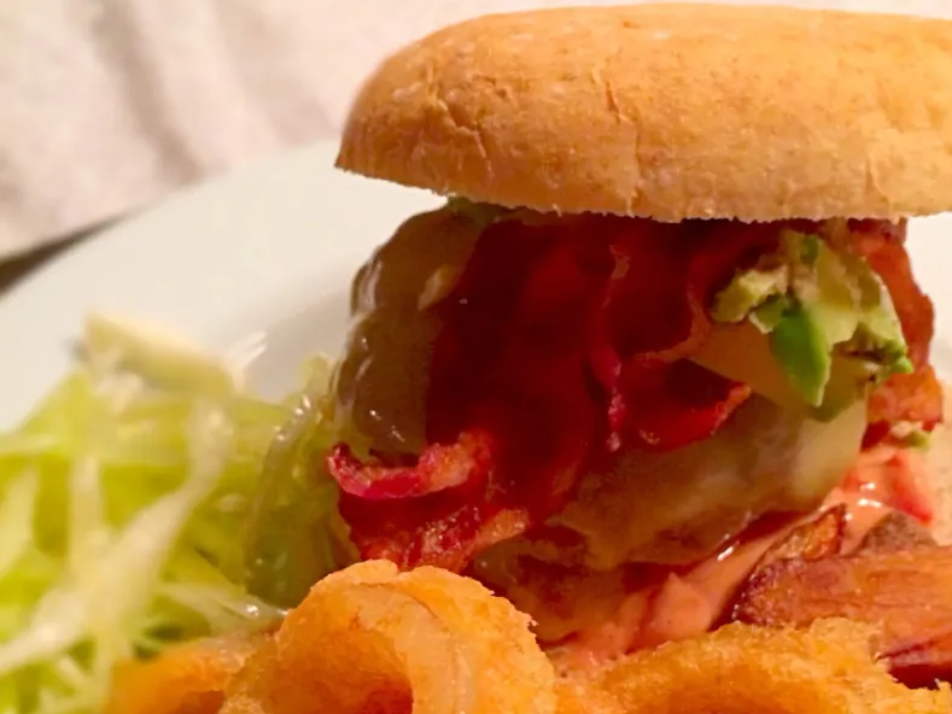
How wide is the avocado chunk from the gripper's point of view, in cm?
2.3 cm.
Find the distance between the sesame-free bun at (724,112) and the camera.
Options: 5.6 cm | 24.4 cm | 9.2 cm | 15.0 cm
24.4 cm
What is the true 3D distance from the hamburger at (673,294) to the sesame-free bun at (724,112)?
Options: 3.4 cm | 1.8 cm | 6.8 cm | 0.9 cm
3.4 cm
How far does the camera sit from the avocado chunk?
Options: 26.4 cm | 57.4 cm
26.4 cm
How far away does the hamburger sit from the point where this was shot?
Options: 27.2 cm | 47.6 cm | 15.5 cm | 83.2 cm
27.2 cm
